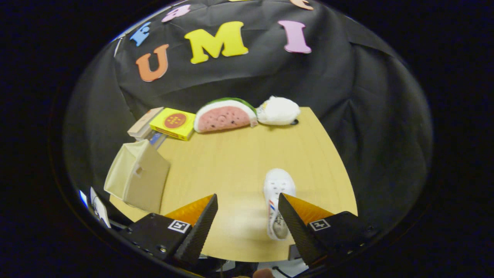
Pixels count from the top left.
In this image, which is closer: the white plush seen at (278, 111) or the yellow box? the white plush
What's the depth of the watermelon-slice plush seen at (225, 115) in this frame? [mm] No need to be exact. about 509 mm
Let's figure out how wide the white plush seen at (278, 111) is. [mm] No need to be exact. about 192 mm
